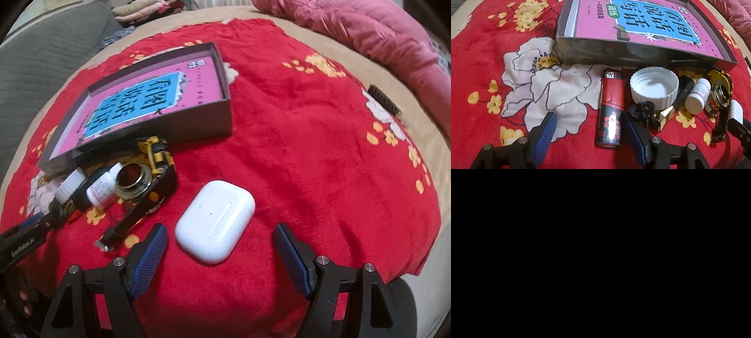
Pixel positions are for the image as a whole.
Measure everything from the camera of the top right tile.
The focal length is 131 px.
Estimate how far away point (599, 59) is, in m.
0.14
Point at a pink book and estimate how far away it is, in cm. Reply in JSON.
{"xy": [634, 16], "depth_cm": 18.8}
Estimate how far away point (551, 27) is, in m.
0.17
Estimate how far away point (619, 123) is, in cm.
11.0
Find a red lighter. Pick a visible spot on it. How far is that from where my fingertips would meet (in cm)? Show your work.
Where the fingertips would meet: pixel (590, 114), depth ≈ 13.1 cm
Red lighter: pixel (610, 112), depth ≈ 11.3 cm
Ahead = object depth - fingertip depth = 11.3 - 13.1 = -1.8 cm
Right of the fingertips ≈ 1.8 cm
Down from the fingertips ≈ -0.6 cm
Total distance = √(ahead² + right² + down²) = √((-1.8)² + 1.8² + (-0.6)²) = 2.6 cm
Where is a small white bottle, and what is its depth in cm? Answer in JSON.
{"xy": [697, 96], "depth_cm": 10.8}
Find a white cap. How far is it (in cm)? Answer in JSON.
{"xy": [654, 88], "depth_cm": 11.9}
